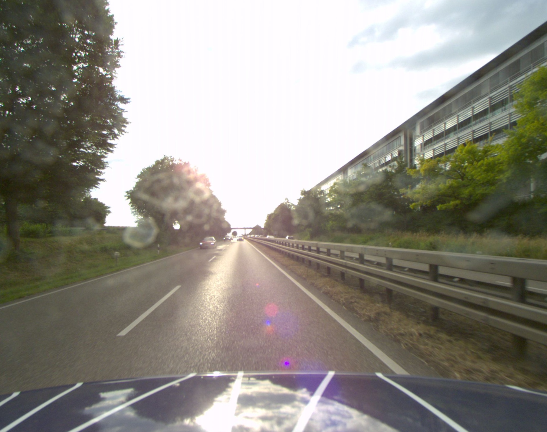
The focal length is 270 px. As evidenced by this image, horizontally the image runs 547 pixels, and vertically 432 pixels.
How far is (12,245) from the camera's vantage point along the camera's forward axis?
424 inches

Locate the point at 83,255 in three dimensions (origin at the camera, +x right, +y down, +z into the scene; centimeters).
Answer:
(-1241, 251, 1581)

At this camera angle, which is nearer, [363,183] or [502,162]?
[502,162]

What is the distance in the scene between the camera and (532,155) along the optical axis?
19.5 meters

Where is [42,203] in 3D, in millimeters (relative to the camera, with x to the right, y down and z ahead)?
(-10506, -601, 11014)

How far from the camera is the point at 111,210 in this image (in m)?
33.6

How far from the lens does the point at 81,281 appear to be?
9.36 meters

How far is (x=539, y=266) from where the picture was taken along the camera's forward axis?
1565 cm

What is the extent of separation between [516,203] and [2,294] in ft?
113

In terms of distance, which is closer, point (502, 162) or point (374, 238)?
point (502, 162)

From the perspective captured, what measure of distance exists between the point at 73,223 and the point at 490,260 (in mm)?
34130

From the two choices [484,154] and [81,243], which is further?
[484,154]

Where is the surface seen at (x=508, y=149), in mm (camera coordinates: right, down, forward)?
(15591, -4354, 20749)

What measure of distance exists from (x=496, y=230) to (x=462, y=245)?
515 cm

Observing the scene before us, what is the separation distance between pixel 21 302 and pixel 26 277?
5397mm

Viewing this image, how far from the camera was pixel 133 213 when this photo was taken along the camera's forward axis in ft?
89.8

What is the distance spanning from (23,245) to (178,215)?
26479 millimetres

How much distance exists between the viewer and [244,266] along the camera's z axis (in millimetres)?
13421

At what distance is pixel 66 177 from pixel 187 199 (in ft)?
79.2

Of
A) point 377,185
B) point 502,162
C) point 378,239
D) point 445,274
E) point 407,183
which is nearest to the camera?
point 445,274

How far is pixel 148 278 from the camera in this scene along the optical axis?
10.1m

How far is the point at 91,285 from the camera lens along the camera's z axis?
8.78 metres

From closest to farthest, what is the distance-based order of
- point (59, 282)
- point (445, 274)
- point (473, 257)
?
point (445, 274), point (59, 282), point (473, 257)
